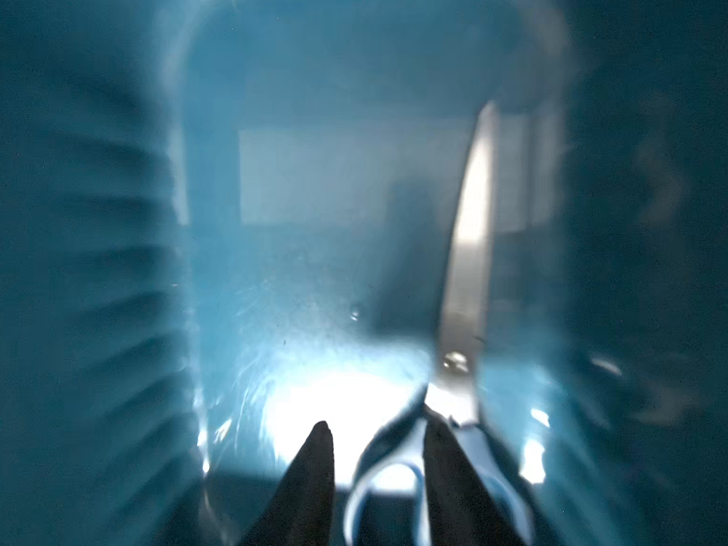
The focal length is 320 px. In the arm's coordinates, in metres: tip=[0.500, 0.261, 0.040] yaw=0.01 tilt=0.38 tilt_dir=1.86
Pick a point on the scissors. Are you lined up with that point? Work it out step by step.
Scissors: pixel (451, 395)
Where the gripper would land: (392, 396)
Offset right in the picture ≈ 0.021 m
Offset up in the picture ≈ 0.002 m
Picture right, in the arm's axes = (cos(yaw), sin(yaw)) = (cos(0.01), sin(0.01)) = (1.000, 0.010)
Picture up, in the arm's axes = (-sin(yaw), cos(yaw)) = (-0.010, 1.000)
Move = offset right × picture right + offset up × picture up = 0.021 × (1.000, 0.010) + 0.002 × (-0.010, 1.000) = (0.021, 0.002) m
New position = tip + move = (0.500, 0.261) + (0.021, 0.002) = (0.521, 0.263) m
Length of the move = √(0.021² + 0.002²) = 0.021 m
Lined up (within 0.02 m)? 0.021 ≥ 0.02, so no
